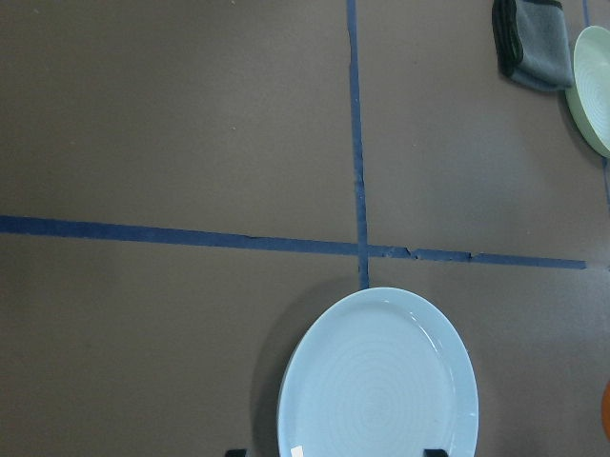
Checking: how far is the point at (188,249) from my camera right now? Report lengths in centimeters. 29.6 cm
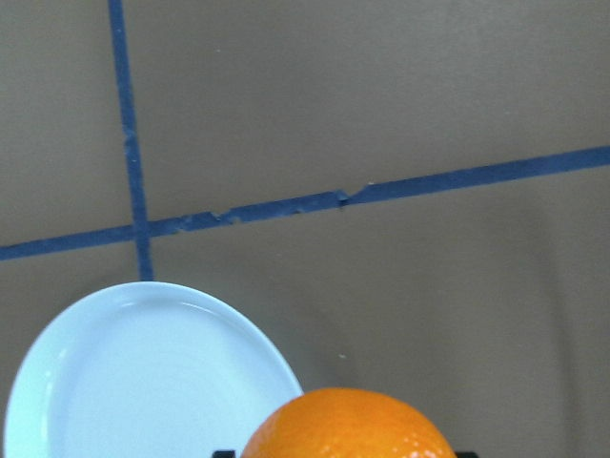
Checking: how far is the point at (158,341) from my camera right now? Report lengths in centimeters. 26.3 cm
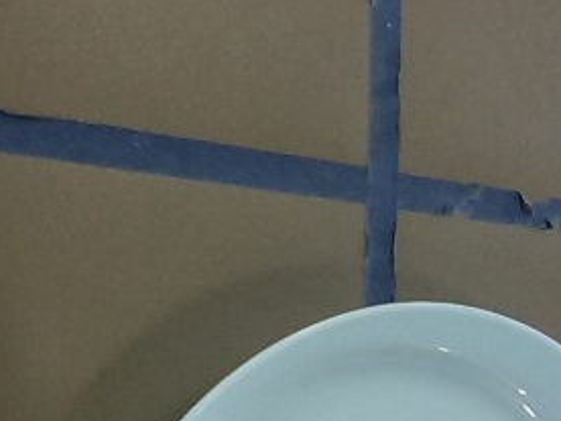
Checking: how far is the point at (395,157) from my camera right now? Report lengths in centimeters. 25.7 cm
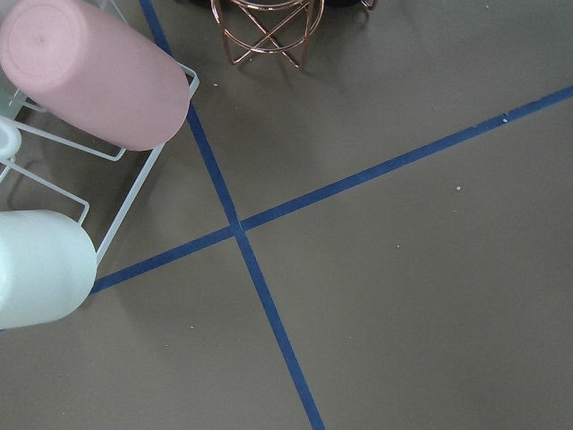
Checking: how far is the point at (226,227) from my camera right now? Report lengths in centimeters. 36.5 cm
